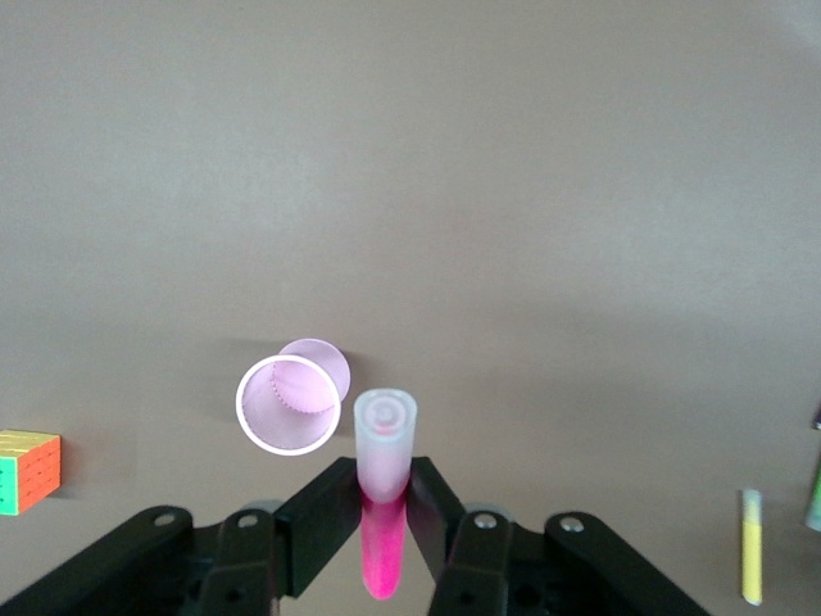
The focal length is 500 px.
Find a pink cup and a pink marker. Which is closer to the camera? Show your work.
Pink cup: at (291, 392), depth ≈ 52.2 cm
Pink marker: at (382, 411), depth ≈ 12.4 cm
Comparison: 12.4 < 52.2
Closer to the camera: pink marker
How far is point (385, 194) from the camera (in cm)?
49.8
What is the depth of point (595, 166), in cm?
49.2
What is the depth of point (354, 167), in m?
0.494
